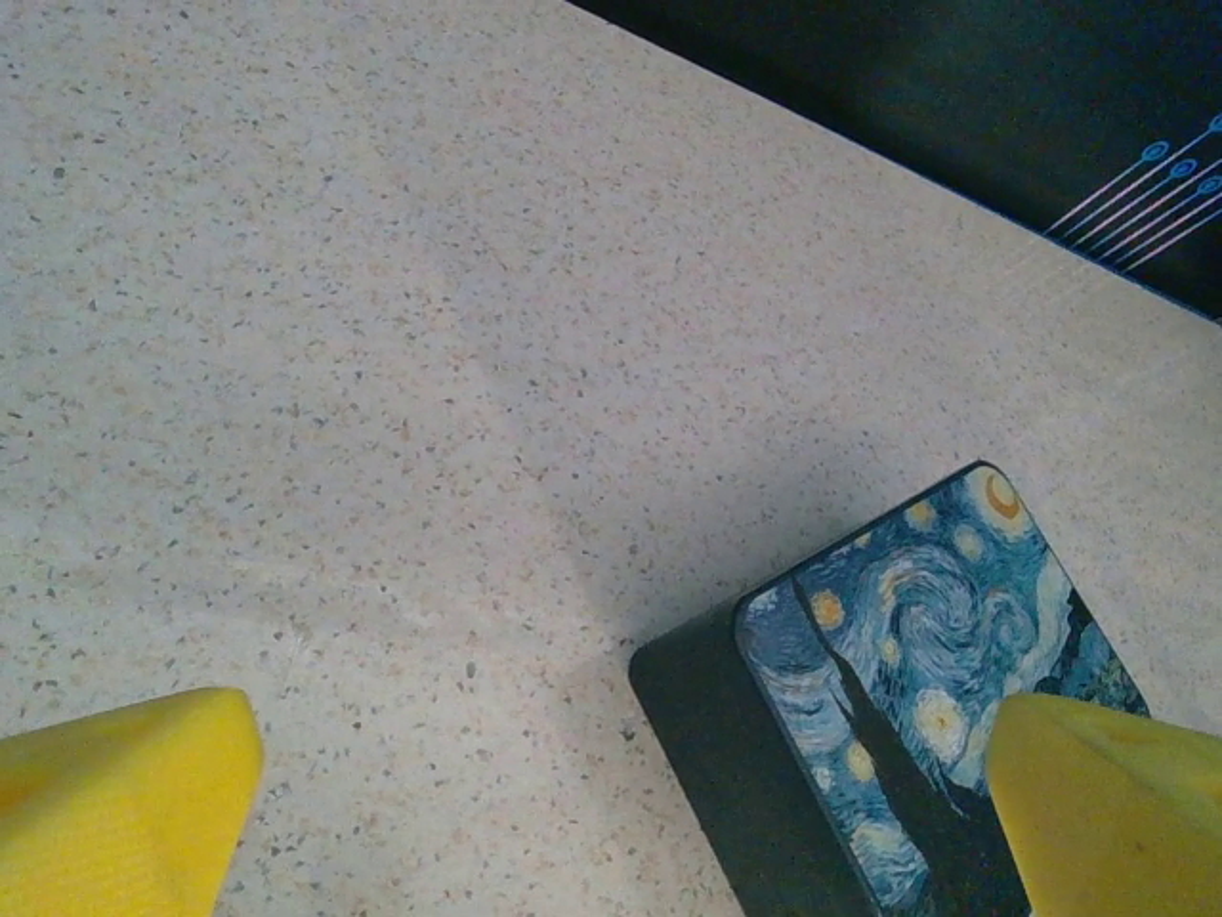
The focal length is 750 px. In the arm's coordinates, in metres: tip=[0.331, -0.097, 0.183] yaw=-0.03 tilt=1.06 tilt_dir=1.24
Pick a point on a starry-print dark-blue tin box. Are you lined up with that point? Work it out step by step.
Starry-print dark-blue tin box: pixel (821, 711)
Spot straight below the gripper: (360, 809)
Offset right in the image ~ 0.121 m
Offset up in the image ~ 0.029 m
Image right, in the arm's axes = (cos(yaw), sin(yaw)) = (cos(-0.03), sin(-0.03)) = (1.000, -0.030)
Image up, in the arm's axes = (-sin(yaw), cos(yaw)) = (0.030, 1.000)
Move = offset right * image right + offset up * image up = 0.121 * (1.000, -0.030) + 0.029 * (0.030, 1.000) = (0.122, 0.025) m
New position = tip + move = (0.331, -0.097) + (0.122, 0.025) = (0.453, -0.072) m
Length of the move = sqrt(0.122**2 + 0.025**2) = 0.125 m
Lined up (within 0.02 m)? 0.125 >= 0.02, so no
